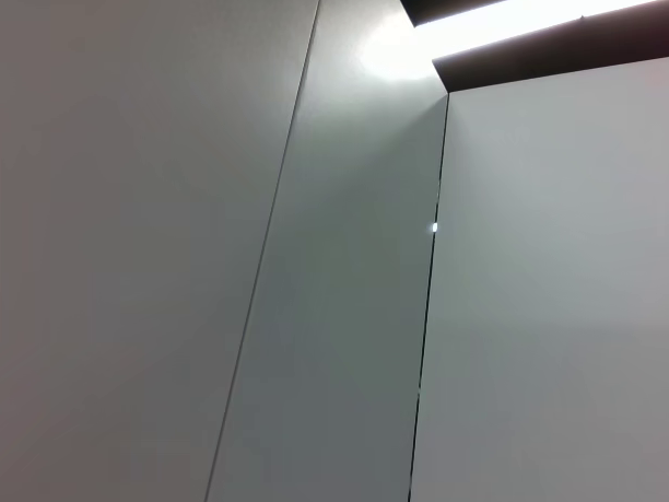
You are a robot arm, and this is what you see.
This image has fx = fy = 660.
camera range to the surface at [466, 93] (centimetres) = 117
the surface at [438, 42] depth value (centimetres) = 288
the surface at [213, 326] depth from viewpoint (centimetres) = 56
